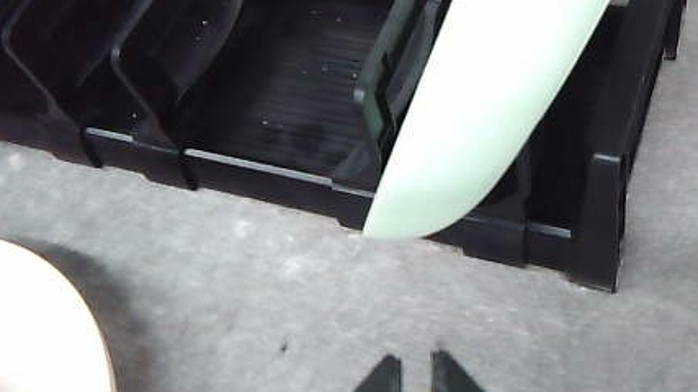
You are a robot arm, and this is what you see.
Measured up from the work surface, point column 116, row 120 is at 1.7 centimetres.
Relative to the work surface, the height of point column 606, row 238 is 3.2 centimetres.
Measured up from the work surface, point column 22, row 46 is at 7.0 centimetres.
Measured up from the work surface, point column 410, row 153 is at 12.0 centimetres.
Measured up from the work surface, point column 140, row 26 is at 7.7 centimetres.
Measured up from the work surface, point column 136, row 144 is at 2.3 centimetres.
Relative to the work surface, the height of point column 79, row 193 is 0.0 centimetres.
